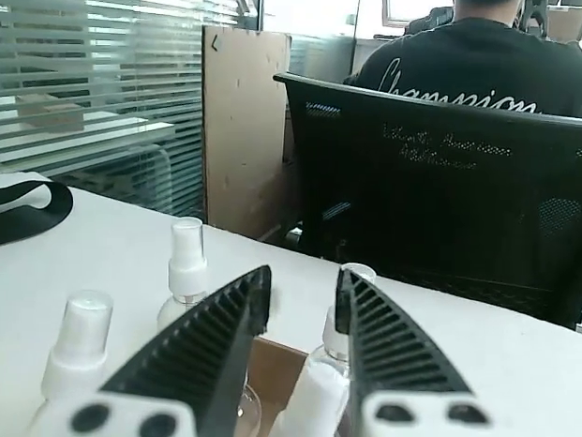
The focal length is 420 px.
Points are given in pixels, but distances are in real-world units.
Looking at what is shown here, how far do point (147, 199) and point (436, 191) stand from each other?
0.83 metres

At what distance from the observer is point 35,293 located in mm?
400

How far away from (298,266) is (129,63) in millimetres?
801

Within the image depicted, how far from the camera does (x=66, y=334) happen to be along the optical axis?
17.2 cm

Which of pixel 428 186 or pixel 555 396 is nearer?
pixel 555 396

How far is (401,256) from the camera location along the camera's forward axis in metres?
0.65

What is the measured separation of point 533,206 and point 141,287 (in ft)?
1.60

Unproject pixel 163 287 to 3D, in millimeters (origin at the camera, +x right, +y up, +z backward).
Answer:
(-128, -69, -429)

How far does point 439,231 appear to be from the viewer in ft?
1.99

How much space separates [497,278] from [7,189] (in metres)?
0.68

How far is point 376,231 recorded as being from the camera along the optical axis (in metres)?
0.65

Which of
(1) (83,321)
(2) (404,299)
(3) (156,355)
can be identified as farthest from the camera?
(2) (404,299)

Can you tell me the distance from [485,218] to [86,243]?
0.51 meters

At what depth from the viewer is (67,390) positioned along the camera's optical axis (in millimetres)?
174

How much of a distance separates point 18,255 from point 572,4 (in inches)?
84.27

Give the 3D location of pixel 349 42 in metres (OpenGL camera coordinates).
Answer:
(0.280, 0.848, -2.036)

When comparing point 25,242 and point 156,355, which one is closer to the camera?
point 156,355

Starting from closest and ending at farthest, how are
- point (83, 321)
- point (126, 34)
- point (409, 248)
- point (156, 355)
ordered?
point (156, 355) → point (83, 321) → point (409, 248) → point (126, 34)

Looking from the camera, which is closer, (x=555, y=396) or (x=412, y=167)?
(x=555, y=396)

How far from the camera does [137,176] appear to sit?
1.12m

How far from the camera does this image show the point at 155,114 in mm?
1129

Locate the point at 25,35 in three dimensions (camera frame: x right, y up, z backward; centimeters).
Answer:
(-51.4, 35.5, -82.2)

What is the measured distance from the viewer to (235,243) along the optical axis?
52.7 cm
